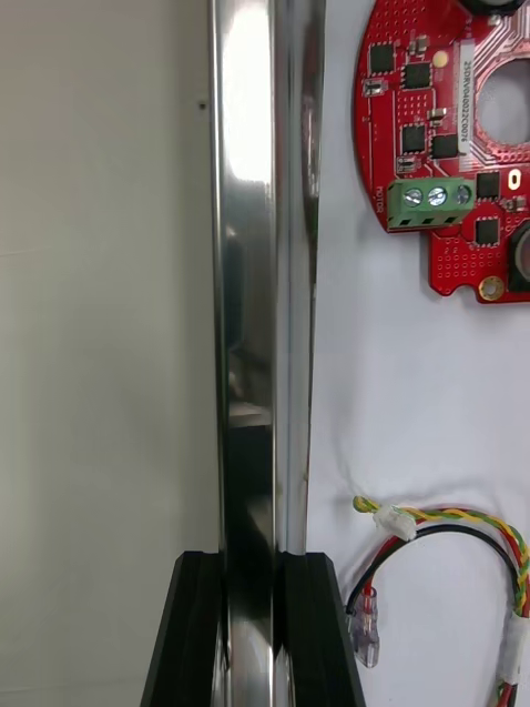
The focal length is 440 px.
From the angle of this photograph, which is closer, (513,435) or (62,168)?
(62,168)

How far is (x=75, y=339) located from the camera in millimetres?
115

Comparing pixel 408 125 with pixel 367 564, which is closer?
pixel 408 125

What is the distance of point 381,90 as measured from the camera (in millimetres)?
108

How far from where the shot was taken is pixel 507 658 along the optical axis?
0.478 ft

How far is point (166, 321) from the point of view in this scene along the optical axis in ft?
0.379

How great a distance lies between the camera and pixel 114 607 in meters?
0.131

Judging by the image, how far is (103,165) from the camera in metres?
0.107

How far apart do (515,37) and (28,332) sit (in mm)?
144

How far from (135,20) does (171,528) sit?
0.132 metres

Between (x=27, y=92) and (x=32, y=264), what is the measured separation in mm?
40

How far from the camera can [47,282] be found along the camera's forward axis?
11.1 cm

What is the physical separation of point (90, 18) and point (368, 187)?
0.077 meters

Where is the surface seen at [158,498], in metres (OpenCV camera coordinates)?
(-0.031, 0.042, 0.125)

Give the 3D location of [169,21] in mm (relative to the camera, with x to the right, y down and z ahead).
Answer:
(-23, -79, 102)

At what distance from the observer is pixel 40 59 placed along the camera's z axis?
10.1 cm

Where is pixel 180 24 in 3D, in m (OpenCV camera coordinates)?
(-0.020, -0.079, 0.103)

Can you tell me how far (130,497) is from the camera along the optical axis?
0.124 meters

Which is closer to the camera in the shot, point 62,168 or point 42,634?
point 62,168
